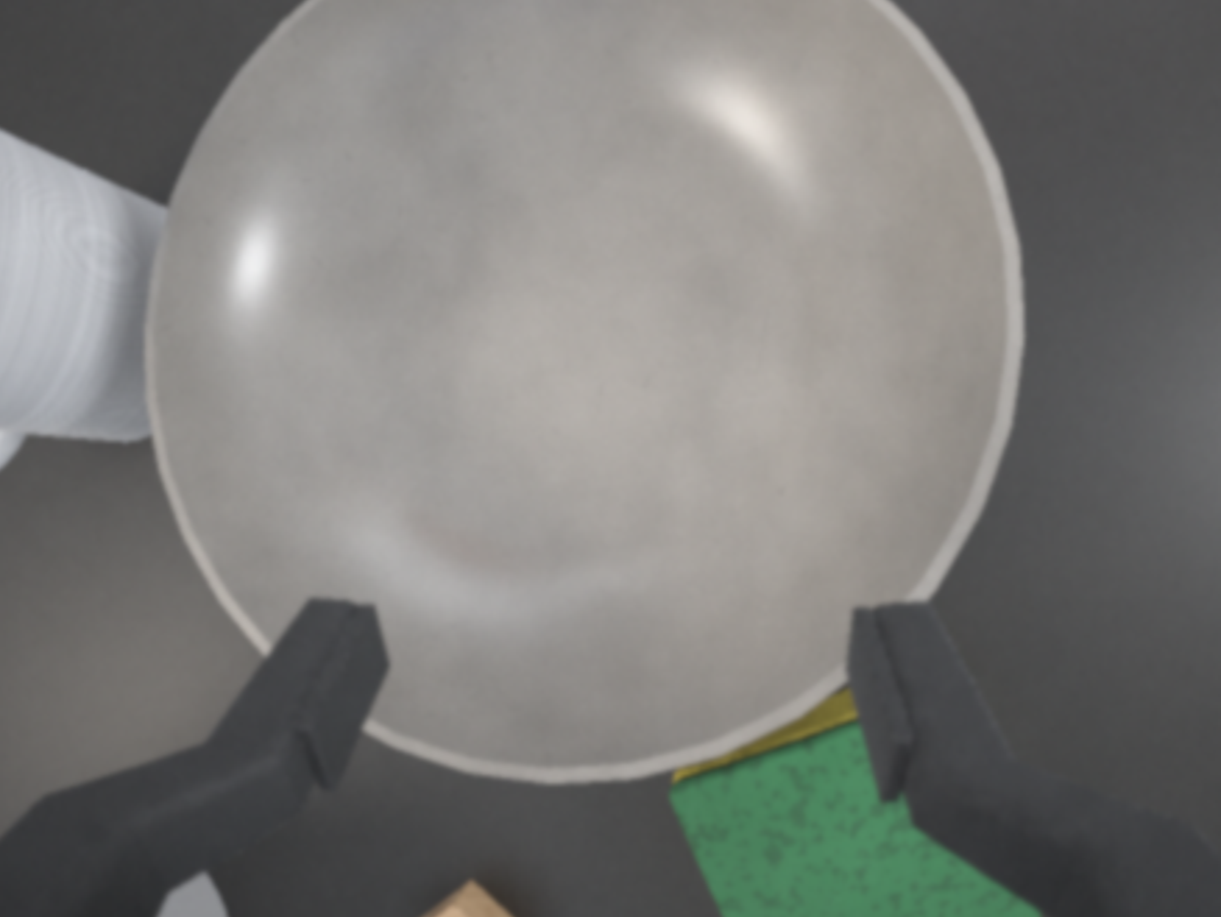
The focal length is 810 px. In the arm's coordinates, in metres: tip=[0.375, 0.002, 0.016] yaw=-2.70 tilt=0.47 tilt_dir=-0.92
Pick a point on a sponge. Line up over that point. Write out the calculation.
Sponge: pixel (851, 884)
Spot straight below the gripper: (675, 572)
Error right in the image ≈ 0.039 m
Error up in the image ≈ -0.070 m
Image right, in the arm's axes = (cos(yaw), sin(yaw)) = (cos(-2.70), sin(-2.70)) = (-0.904, -0.427)
Image up, in the arm's axes = (-sin(yaw), cos(yaw)) = (0.427, -0.904)
Move = error right × image right + error up × image up = 0.039 × (-0.904, -0.427) + (-0.070) × (0.427, -0.904) = (-0.065, 0.047) m
Goal = tip + move = (0.375, 0.002) + (-0.065, 0.047) = (0.310, 0.049) m
Distance to move = √((-0.065)² + 0.047²) = 0.080 m
Lined up before the move (within 0.02 m)? 0.080 ≥ 0.02, so no
